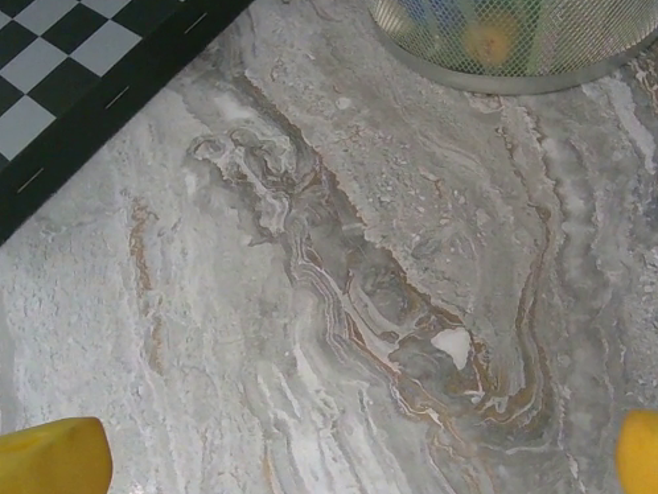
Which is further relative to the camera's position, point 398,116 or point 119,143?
point 119,143

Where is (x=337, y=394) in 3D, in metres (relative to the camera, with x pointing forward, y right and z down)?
(0.266, 0.005, 0.076)

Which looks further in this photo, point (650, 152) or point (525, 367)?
point (650, 152)

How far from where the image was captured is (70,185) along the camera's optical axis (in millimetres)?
373

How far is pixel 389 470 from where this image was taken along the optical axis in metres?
0.245

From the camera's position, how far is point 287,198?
0.326 meters

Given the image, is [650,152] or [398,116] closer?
[650,152]

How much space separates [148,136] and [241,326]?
0.168 m

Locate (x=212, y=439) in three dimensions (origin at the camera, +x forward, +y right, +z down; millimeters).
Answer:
(272, -60, 100)

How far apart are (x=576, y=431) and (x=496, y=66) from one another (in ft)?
0.670

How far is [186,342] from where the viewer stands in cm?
29.9

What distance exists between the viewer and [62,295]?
333mm

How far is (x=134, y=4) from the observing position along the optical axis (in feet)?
1.244

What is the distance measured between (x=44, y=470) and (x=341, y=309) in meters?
0.212

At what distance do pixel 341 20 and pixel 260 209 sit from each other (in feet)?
0.539

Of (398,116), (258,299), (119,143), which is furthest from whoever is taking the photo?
(119,143)

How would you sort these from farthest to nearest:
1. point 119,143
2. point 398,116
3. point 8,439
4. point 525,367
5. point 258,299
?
point 119,143
point 398,116
point 258,299
point 525,367
point 8,439

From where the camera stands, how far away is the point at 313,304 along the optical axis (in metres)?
0.291

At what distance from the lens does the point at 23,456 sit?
0.255ft

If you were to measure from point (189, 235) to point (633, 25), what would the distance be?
28.8 centimetres

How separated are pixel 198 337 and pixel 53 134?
0.171m

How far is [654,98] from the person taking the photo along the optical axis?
0.971 feet

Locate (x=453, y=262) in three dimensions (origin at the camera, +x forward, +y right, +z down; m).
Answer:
(0.282, 0.069, 0.008)
